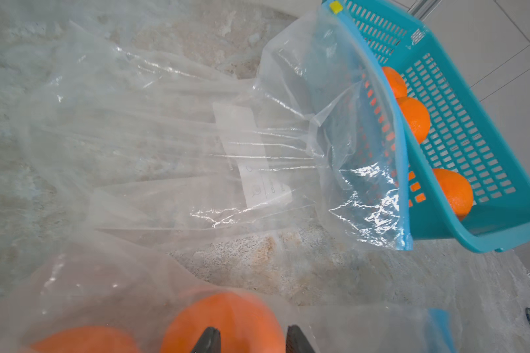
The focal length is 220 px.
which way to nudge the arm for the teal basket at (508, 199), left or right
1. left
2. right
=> 2. right
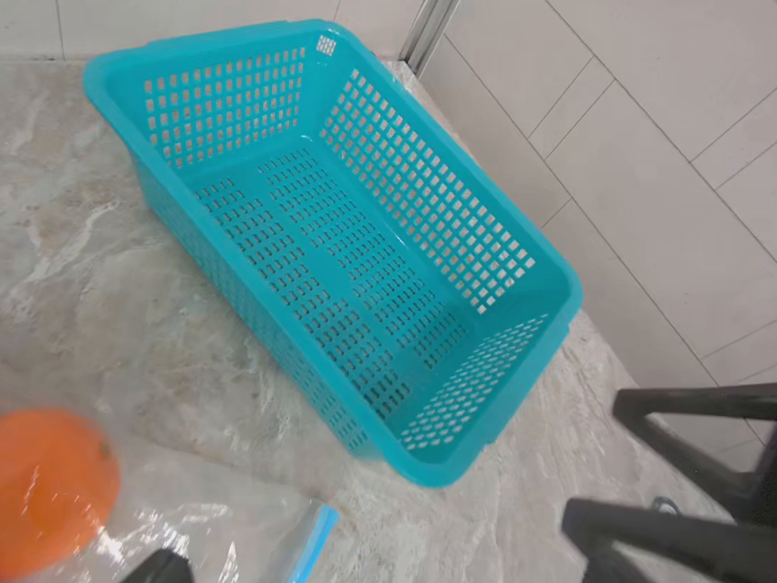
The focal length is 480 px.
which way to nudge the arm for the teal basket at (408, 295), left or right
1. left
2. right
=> 2. right
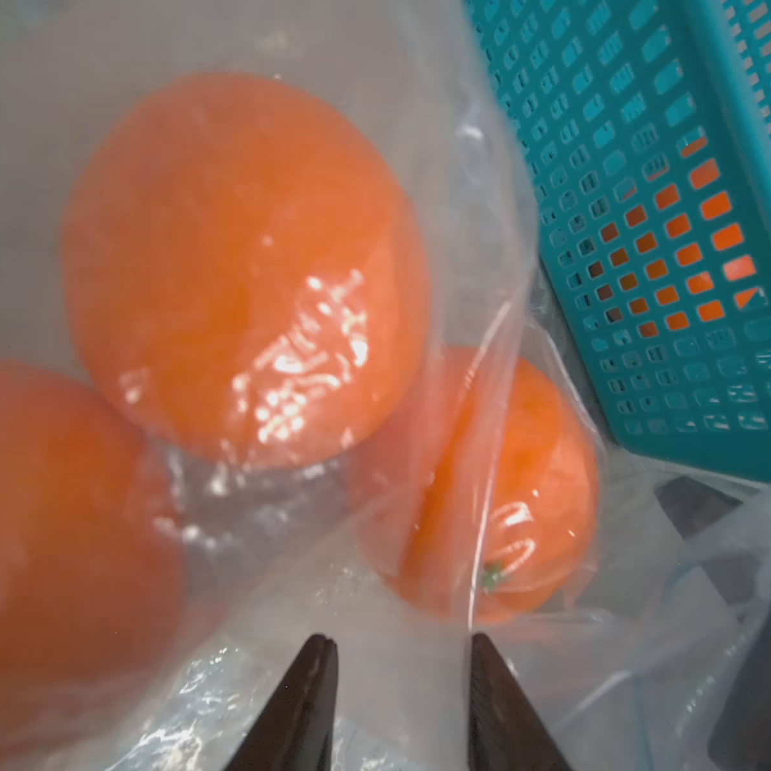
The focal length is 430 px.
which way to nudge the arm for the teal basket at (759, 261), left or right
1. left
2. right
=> 2. right
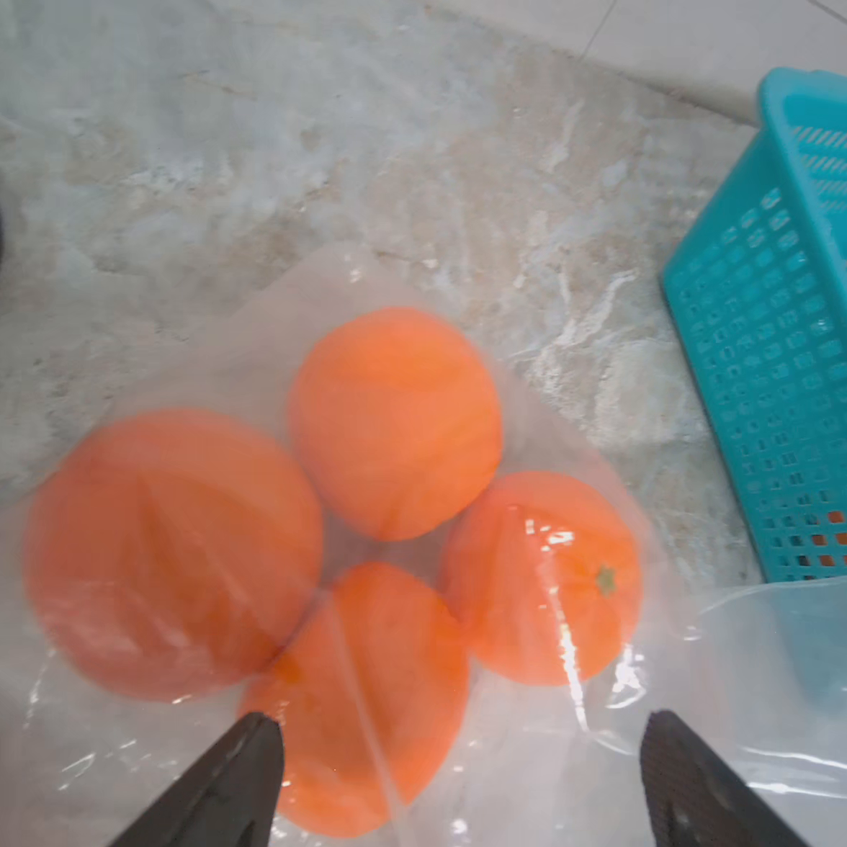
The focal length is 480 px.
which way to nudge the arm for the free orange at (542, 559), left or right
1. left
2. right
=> 2. right
